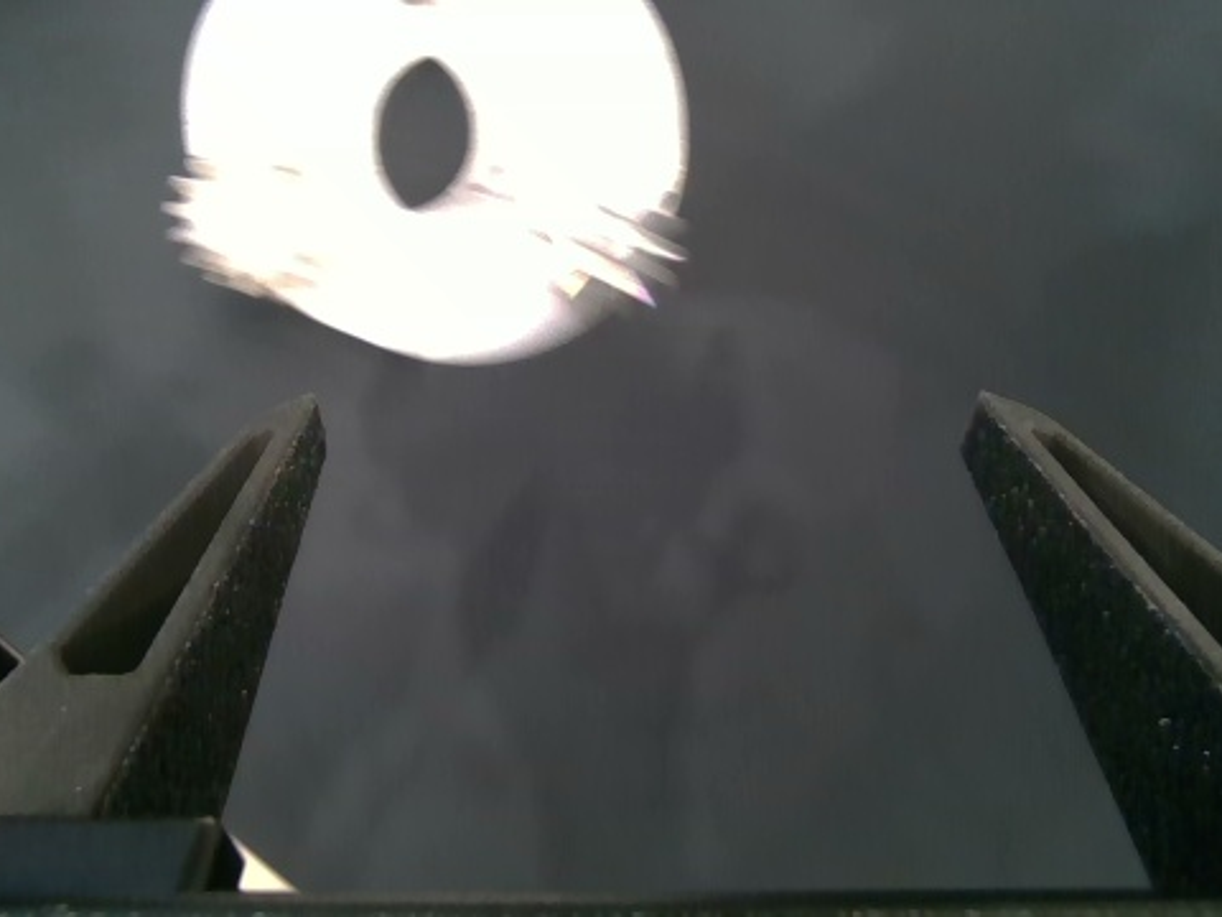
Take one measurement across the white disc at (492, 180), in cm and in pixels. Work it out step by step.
Actual size ≈ 16.5 cm
Edges: (192, 180), (681, 180)
Size in pixels = 681 - 192 = 489 px
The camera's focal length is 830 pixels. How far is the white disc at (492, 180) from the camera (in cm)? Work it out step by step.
Depth = focal length · actual size / size in pixels = 830 · 16.5 / 489 = 28.0 cm
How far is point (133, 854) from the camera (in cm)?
5.9
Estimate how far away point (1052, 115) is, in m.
0.280
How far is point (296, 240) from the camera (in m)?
0.279
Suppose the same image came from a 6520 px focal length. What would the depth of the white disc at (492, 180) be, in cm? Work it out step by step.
Depth = focal length · actual size / size in pixels = 6520 · 16.5 / 489 = 220.0 cm
